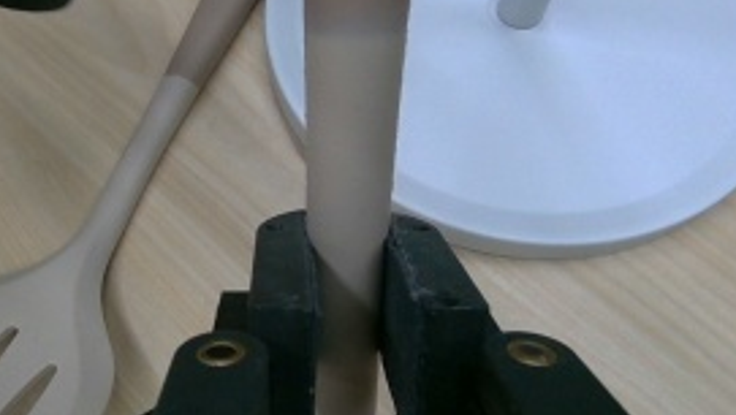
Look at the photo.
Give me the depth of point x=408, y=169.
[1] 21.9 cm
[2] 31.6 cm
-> 1
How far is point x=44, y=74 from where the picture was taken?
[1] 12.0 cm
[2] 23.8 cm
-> 2
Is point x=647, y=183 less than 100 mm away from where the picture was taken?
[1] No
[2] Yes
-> 1
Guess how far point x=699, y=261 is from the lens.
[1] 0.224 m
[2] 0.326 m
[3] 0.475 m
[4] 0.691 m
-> 1
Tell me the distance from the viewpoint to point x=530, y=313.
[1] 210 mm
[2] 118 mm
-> 1
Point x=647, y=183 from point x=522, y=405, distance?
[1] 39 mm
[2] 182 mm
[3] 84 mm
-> 2
